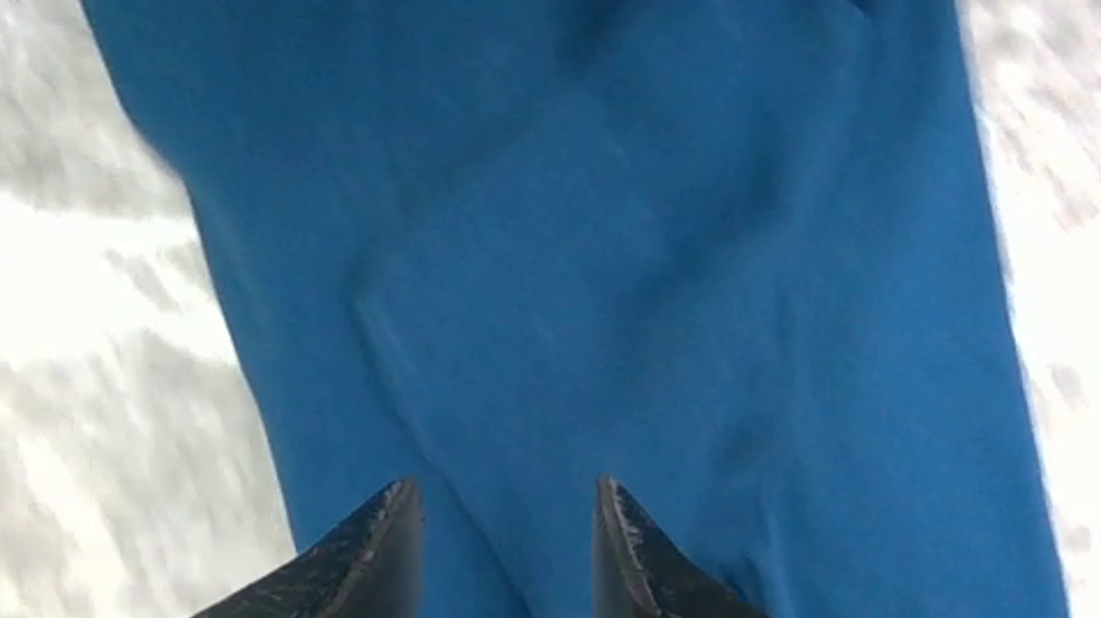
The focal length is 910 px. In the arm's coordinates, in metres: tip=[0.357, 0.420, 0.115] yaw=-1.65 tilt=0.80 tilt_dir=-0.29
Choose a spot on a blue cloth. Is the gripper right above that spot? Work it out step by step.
Blue cloth: pixel (575, 155)
Going straight down, the gripper lands at: (446, 435)
Gap right in the image: about 0.033 m
Gap up in the image: about 0.071 m
Image right, in the arm's axes = (cos(yaw), sin(yaw)) = (cos(-1.65), sin(-1.65)) = (-0.079, -0.997)
Image up, in the arm's axes = (-sin(yaw), cos(yaw)) = (0.997, -0.079)
Move = gap right * image right + gap up * image up = 0.033 * (-0.079, -0.997) + 0.071 * (0.997, -0.079) = (0.068, -0.039) m
Target = tip + move = (0.357, 0.420) + (0.068, -0.039) = (0.425, 0.381) m
Length of the move = sqrt(0.068^2 + (-0.039)^2) = 0.078 m
Lined up (within 0.02 m)? 0.078 >= 0.02, so no
